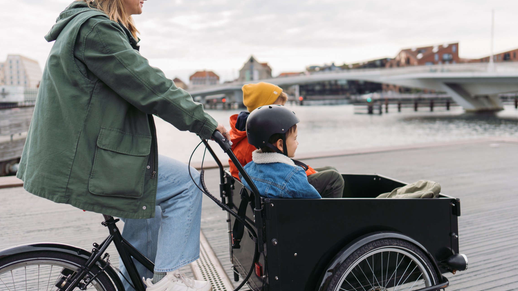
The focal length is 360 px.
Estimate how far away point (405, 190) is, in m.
1.808
